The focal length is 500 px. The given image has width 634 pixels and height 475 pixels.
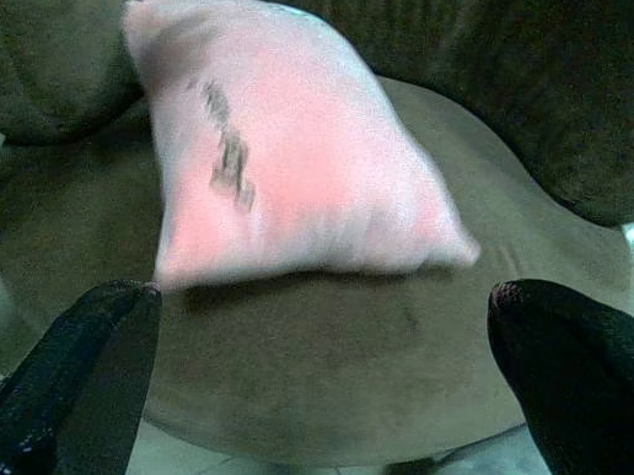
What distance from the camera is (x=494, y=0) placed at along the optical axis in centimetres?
60.7

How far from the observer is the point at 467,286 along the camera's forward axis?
473 millimetres

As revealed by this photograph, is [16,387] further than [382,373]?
No

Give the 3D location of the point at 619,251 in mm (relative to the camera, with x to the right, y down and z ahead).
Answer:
(335, 16, 576)

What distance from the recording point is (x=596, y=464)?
7.3 centimetres

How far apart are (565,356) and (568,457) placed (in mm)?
16

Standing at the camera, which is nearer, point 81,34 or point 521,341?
point 521,341

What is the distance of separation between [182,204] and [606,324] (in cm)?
32.4

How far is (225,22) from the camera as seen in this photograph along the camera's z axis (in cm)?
46.8

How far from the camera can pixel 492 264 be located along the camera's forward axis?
0.49m

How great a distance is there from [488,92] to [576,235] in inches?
8.13

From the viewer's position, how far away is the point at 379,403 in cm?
41.3

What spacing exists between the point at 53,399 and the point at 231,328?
359mm

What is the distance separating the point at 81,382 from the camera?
0.209ft

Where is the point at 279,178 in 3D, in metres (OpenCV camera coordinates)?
(-0.029, -0.044, 0.378)

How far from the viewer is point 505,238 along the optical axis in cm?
52.1

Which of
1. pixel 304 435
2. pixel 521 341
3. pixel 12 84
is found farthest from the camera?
pixel 12 84

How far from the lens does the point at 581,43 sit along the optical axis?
539 millimetres

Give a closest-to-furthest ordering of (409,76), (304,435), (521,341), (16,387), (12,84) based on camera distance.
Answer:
(16,387) < (521,341) < (304,435) < (12,84) < (409,76)

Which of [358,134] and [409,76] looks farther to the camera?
[409,76]

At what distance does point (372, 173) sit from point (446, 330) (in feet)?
0.52

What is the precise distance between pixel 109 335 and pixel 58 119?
1.828 ft

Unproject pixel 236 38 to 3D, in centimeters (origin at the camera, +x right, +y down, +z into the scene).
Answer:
(-7.3, -18.0, 45.4)
